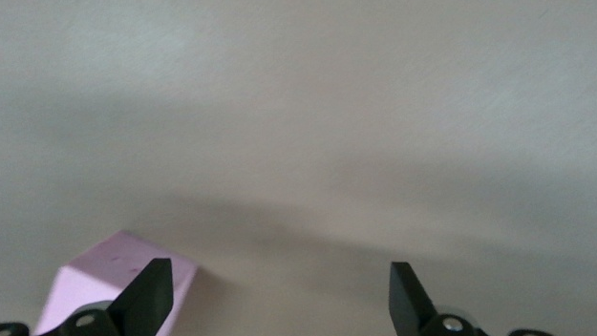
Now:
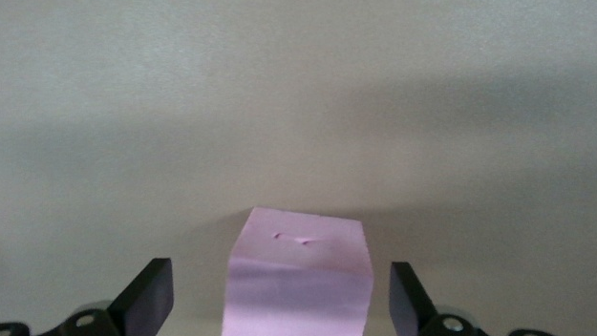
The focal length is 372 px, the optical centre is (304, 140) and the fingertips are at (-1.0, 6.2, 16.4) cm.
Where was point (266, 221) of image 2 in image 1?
[117, 245]
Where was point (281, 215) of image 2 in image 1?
[135, 243]
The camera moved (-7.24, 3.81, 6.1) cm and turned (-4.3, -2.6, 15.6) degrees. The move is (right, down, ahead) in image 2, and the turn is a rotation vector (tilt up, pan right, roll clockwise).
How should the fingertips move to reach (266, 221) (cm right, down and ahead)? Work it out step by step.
In image 1: (117, 245)
Lens distortion: small
Corrected for the turn = (117, 245) rotated by (4.3, 2.6, -15.6) degrees = (171, 256)
Shift in x = 171 - 266 = -95 px
Pixels from centre = 171 - 304 = -133 px
Depth = (focal length × move right - pixels from centre × move ahead) / shift = (372 × (-7.24) - (-133) × 6.1) / (-95) = (-2693.28 - (-811.3)) / (-95) = -1881.98 / (-95) = 19.8 cm
Right of the camera = (x - centre x) × depth / focal length = (266 - 304) × 19.8 / 372 = -2.0 cm
Down from the camera = (y - centre y) × depth / focal length = (221 - 140) × 19.8 / 372 = 4.3 cm
From the fingertips = (right, down, depth) - fingertips = (-2.0, 4.3, 19.8) - (-1.0, 6.2, 16.4) = (-1.0, -1.9, 3.4) cm
Is that point where the fingertips would close? no
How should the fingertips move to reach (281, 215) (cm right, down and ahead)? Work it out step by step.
In image 1: (135, 243)
Lens distortion: small
Corrected for the turn = (135, 243) rotated by (4.3, 2.6, -15.6) degrees = (187, 250)
Shift in x = 187 - 281 = -94 px
Pixels from centre = 187 - 304 = -117 px
Depth = (focal length × move right - pixels from centre × move ahead) / shift = (372 × (-7.24) - (-117) × 6.1) / (-94) = (-2693.28 - (-713.7)) / (-94) = -1979.58 / (-94) = 21.1 cm
Right of the camera = (x - centre x) × depth / focal length = (281 - 304) × 21.1 / 372 = -1.3 cm
Down from the camera = (y - centre y) × depth / focal length = (215 - 140) × 21.1 / 372 = 4.3 cm
From the fingertips = (right, down, depth) - fingertips = (-1.3, 4.3, 21.1) - (-1.0, 6.2, 16.4) = (-0.3, -1.9, 4.7) cm
Is that point where the fingertips would close? no
